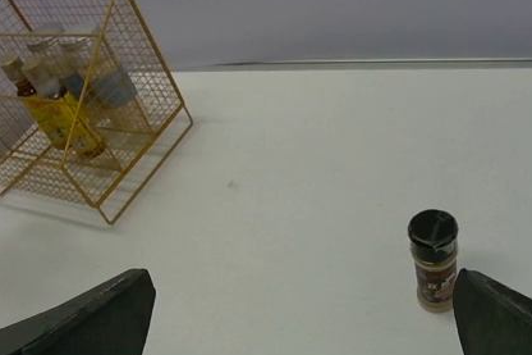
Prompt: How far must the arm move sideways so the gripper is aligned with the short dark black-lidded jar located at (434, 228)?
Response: Right by 108mm

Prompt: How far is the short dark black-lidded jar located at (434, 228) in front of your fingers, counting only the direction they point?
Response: 175mm

